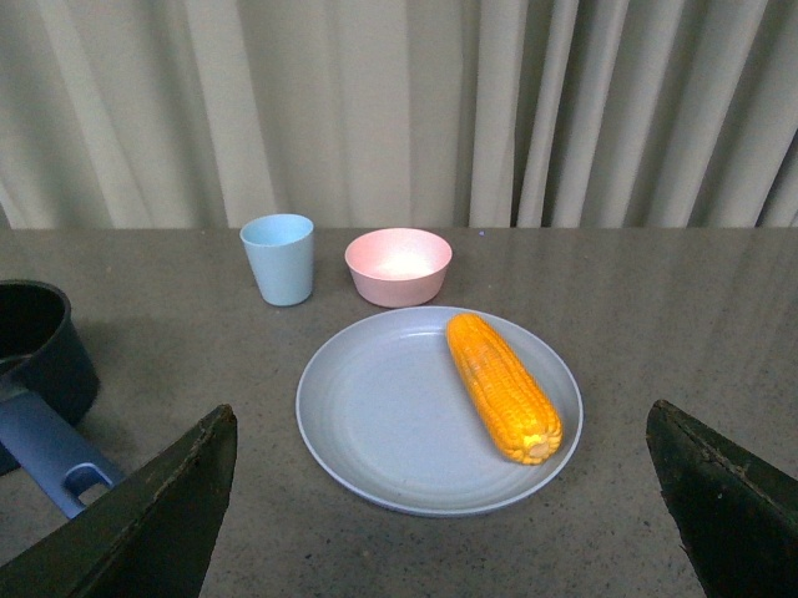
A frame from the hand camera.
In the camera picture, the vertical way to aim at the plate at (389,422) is down.
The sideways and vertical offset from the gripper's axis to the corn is 8 cm right and 17 cm down.
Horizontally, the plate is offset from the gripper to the left.
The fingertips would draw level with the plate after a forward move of 22 cm.
